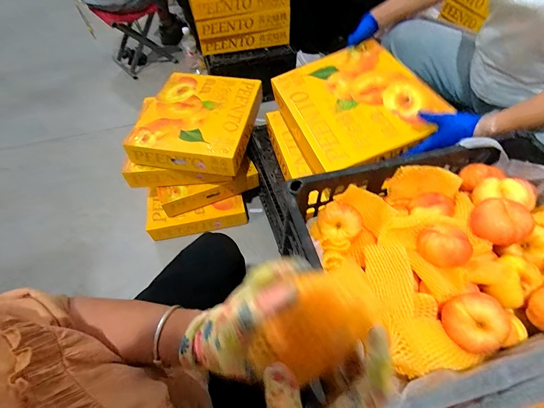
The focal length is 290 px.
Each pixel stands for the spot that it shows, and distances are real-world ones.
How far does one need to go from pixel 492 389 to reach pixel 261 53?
4.479 ft

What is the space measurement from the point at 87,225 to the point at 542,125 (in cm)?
139.8

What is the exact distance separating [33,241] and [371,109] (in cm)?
127.3

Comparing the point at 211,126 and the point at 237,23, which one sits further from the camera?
the point at 237,23

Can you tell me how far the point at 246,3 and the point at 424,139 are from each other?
3.075 ft

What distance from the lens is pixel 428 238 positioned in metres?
0.437

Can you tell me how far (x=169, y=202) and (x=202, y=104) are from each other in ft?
1.100

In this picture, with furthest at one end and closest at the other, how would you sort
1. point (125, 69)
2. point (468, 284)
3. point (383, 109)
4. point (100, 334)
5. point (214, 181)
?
1. point (125, 69)
2. point (214, 181)
3. point (383, 109)
4. point (468, 284)
5. point (100, 334)

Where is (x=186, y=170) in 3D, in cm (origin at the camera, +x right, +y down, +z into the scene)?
(-26.1, -10.3, 87.2)

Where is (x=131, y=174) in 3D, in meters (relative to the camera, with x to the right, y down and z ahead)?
(-0.428, -0.089, 0.871)

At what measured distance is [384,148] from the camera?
0.635 meters

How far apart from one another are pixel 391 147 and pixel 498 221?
0.260 m

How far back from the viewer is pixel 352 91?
746 millimetres

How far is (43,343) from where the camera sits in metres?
0.243

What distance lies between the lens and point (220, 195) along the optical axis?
981mm

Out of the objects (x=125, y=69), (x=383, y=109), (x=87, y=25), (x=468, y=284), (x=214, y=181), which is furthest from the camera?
(x=125, y=69)

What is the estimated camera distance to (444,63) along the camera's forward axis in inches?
33.55

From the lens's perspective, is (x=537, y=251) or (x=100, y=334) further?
(x=537, y=251)

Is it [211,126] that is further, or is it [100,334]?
[211,126]

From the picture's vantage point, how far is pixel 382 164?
1.650 feet

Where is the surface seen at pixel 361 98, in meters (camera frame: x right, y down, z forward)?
(0.227, -0.268, 0.725)

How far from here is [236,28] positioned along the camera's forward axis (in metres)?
1.212

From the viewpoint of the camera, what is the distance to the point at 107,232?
114.7 centimetres
